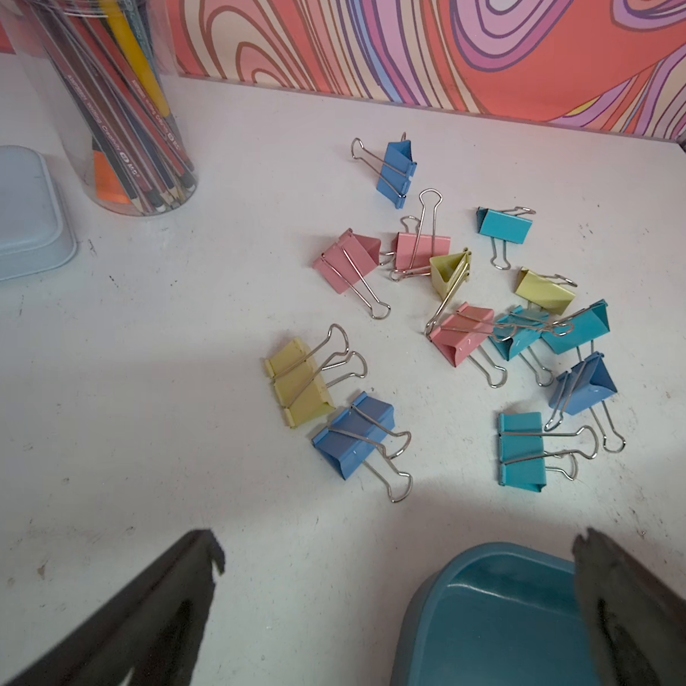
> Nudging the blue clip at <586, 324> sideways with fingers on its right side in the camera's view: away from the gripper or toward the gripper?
toward the gripper
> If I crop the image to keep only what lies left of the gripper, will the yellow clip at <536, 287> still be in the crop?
no
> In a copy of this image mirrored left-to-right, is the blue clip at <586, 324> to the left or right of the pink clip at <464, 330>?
left
